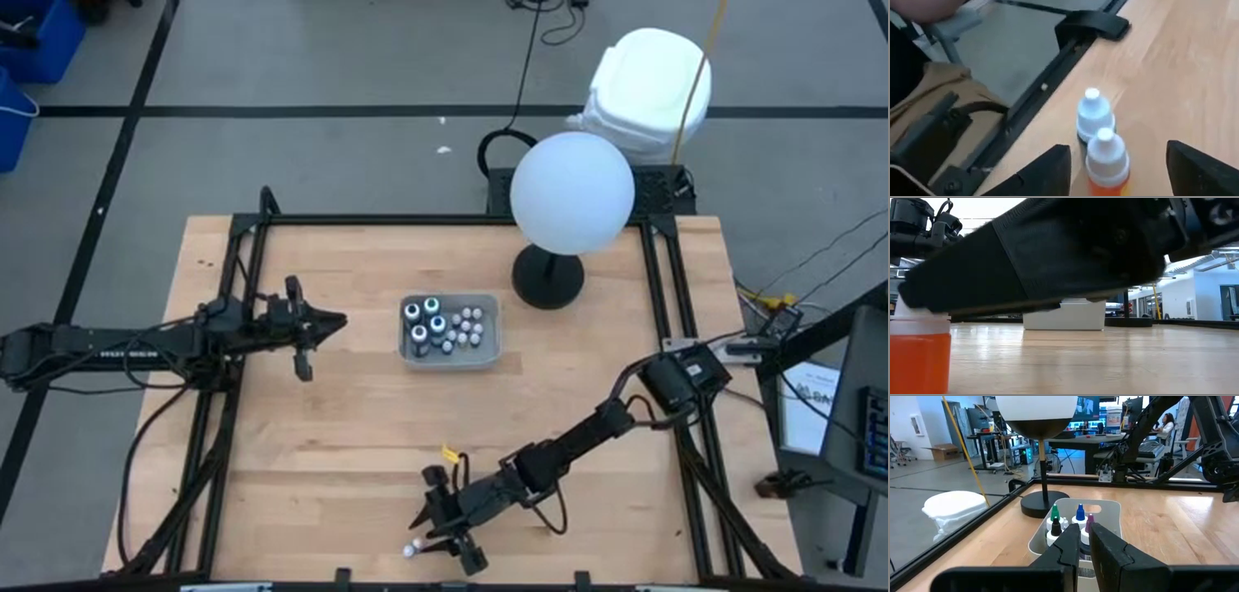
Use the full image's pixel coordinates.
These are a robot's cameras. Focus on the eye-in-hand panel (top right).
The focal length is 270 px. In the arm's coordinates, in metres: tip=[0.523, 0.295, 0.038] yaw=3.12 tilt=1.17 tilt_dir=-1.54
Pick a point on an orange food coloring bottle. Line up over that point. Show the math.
Orange food coloring bottle: at (1108, 173)
Going straight down, the gripper lands at: (1119, 150)
Offset right in the image ≈ -0.005 m
Offset up in the image ≈ -0.010 m
Image right, in the arm's axes = (cos(yaw), sin(yaw)) = (cos(3.12), sin(3.12)) = (-1.000, 0.022)
Image up, in the arm's axes = (-sin(yaw), cos(yaw)) = (-0.022, -1.000)
Move = offset right × image right + offset up × image up = -0.005 × (-1.000, 0.022) + (-0.010) × (-0.022, -1.000) = (0.005, 0.010) m
New position = tip + move = (0.523, 0.295) + (0.005, 0.010) = (0.528, 0.305) m
Length of the move = √(0.005² + 0.010²) = 0.011 m
Lined up before the move (within 0.02 m)? 0.011 < 0.02, so yes
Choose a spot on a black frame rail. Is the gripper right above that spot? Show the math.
Black frame rail: at (1076, 46)
Going straight down, the gripper lands at: (1119, 150)
Offset right in the image ≈ -0.029 m
Offset up in the image ≈ 0.126 m
Image right, in the arm's axes = (cos(yaw), sin(yaw)) = (cos(3.12), sin(3.12)) = (-1.000, 0.022)
Image up, in the arm's axes = (-sin(yaw), cos(yaw)) = (-0.022, -1.000)
Move = offset right × image right + offset up × image up = -0.029 × (-1.000, 0.022) + 0.126 × (-0.022, -1.000) = (0.026, -0.127) m
New position = tip + move = (0.523, 0.295) + (0.026, -0.127) = (0.549, 0.168) m
Length of the move = √(0.026² + (-0.127)²) = 0.130 m
Lined up (within 0.02 m)? 0.130 ≥ 0.02, so no
